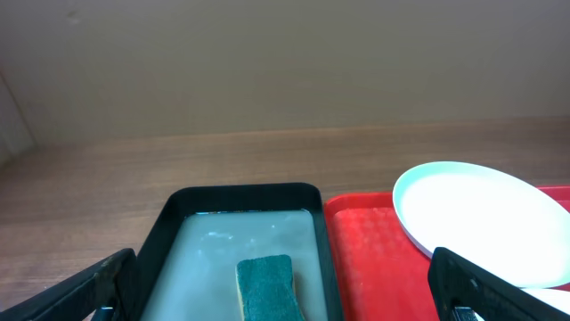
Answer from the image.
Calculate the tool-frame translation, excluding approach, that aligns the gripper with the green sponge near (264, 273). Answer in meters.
The in-plane displacement from the gripper axis to the green sponge near (264, 273) amounts to 0.019 m to the left and 0.136 m down.
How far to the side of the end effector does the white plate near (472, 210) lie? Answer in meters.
Roughly 0.235 m to the right for the white plate near (472, 210).
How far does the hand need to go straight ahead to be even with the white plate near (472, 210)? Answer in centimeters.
Still 22.6 cm.
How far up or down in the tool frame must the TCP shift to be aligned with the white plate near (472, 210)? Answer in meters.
The TCP, moving up or down in gripper coordinates to center on the white plate near (472, 210), needs to go 0.142 m down.
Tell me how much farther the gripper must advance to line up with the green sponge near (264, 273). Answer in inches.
4.8 in in the pointing direction.
